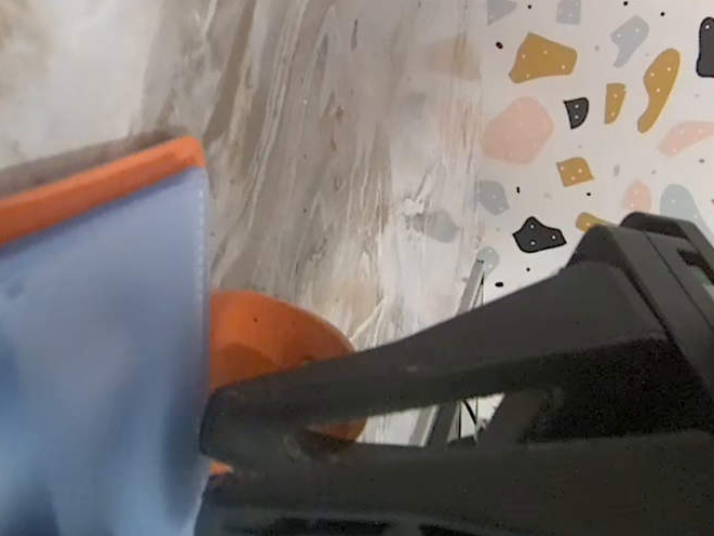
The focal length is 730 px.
Q: Hey, which is nearer the camera, pixel (277, 308) or pixel (403, 208)? Tell me briefly.
A: In the comparison between pixel (277, 308) and pixel (403, 208), the closer to the camera is pixel (277, 308).
Q: From the camera's point of view, is pixel (454, 92) more than 7.8 inches away?
A: yes
Q: Is pixel (65, 407) further back in the scene than pixel (288, 206)?
A: no
Q: Find which of pixel (160, 225) and pixel (444, 267) lies farther from the camera. Tell me briefly.
A: Seen from the camera, of pixel (160, 225) and pixel (444, 267) the further one is pixel (444, 267).
Q: How far is pixel (277, 308) from pixel (65, 407)? [inches] Tell me briefly.
A: The distance separating pixel (277, 308) and pixel (65, 407) is roughly 2.5 inches.
